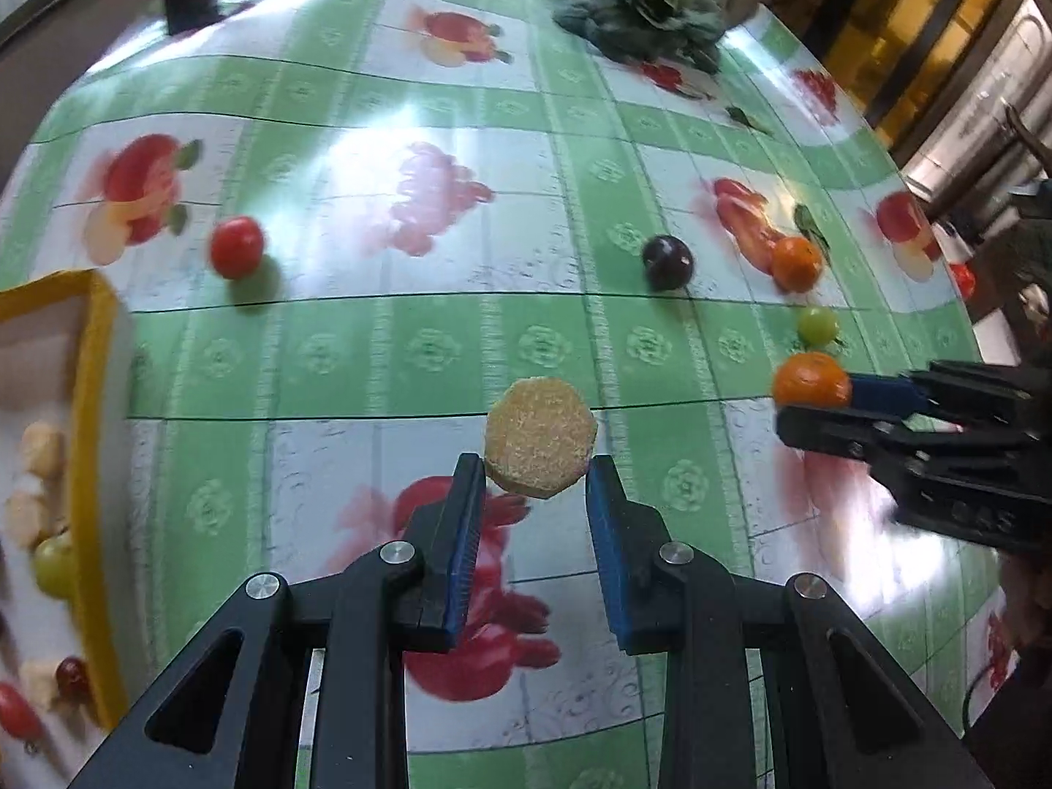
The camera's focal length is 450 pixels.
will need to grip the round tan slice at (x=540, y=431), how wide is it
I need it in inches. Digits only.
1.1
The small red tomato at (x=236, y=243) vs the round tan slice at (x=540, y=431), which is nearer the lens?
round tan slice
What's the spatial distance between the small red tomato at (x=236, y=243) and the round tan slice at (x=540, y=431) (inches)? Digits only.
6.6
